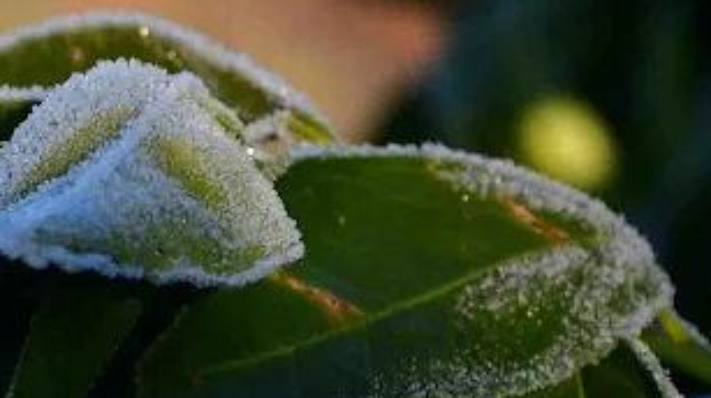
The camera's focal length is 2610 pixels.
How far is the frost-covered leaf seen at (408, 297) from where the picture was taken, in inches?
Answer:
The camera sees the frost-covered leaf seen at (408, 297) at a depth of 11.6 inches.
